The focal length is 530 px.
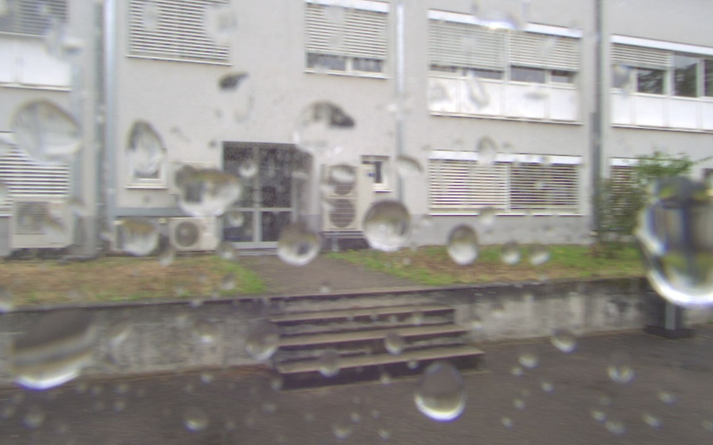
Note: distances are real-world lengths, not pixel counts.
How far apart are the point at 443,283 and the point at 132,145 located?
6711 mm

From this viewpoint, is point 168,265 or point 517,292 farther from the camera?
point 168,265

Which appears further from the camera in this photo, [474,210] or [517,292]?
[474,210]

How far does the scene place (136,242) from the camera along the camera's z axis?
31.2ft

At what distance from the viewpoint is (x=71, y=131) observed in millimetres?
9468

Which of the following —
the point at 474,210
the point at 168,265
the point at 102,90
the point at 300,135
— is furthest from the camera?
the point at 474,210

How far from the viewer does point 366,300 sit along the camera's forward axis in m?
5.58

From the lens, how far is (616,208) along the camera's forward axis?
8.95 m

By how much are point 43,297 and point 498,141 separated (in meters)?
10.2

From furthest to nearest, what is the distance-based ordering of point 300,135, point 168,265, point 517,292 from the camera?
point 300,135 → point 168,265 → point 517,292

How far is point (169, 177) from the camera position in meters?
10.1

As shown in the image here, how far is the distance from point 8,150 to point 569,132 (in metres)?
12.2

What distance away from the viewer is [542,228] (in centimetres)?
1297

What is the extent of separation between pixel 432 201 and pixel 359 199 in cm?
214

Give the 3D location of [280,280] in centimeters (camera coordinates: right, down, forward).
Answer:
(-94, 69, 648)

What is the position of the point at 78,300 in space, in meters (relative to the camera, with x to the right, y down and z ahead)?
(-2.66, 0.72, 5.00)

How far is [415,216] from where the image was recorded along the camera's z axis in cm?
1181

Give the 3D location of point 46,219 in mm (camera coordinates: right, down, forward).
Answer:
(-5360, -50, 8996)

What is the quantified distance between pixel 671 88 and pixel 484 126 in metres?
6.06

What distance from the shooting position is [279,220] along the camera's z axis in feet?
48.1

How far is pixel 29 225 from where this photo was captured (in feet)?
29.2

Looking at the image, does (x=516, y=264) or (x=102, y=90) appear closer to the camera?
(x=516, y=264)

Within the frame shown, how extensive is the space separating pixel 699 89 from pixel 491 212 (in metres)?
7.45
